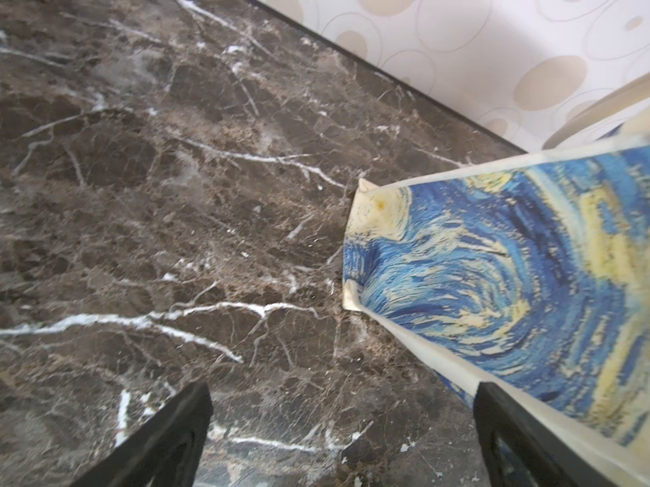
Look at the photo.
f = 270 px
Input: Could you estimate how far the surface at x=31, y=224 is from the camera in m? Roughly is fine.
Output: Its depth is about 0.24 metres.
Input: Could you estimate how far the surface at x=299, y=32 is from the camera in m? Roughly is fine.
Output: Its depth is about 0.40 metres.
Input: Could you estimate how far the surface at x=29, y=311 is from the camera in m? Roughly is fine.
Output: Its depth is about 0.22 metres.
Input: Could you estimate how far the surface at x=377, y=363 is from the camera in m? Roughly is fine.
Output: Its depth is about 0.31 metres.
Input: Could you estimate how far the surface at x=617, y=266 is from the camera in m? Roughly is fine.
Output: Its depth is about 0.13 metres.
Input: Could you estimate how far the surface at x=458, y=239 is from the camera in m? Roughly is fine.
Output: Its depth is about 0.22 metres.
